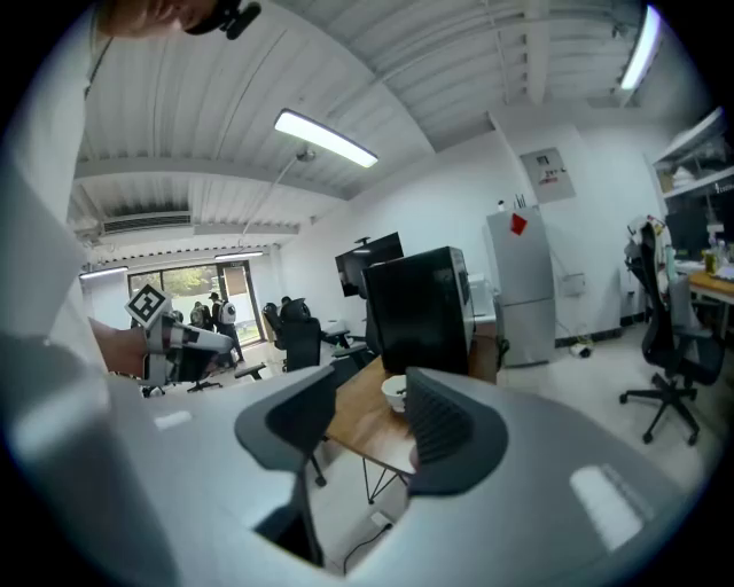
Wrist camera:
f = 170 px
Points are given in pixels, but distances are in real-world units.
Give me the direct distance from the point at (367, 232) to the point at (512, 314).

The distance is about 234 centimeters.

hey which is further back, the point at (288, 155) or the point at (367, 232)

The point at (367, 232), it's more distant.

Guess how far the point at (395, 200) is from the lens.

243 centimeters.

What's the camera's distance to the point at (351, 264)?

Close to 262 centimeters.

Work out how far the point at (512, 314) is from the camera's viewpoint.

The point at (512, 314) sits about 133 centimeters away.

Depth check: which is nearer the camera, the point at (342, 279) or the point at (374, 330)?

the point at (374, 330)

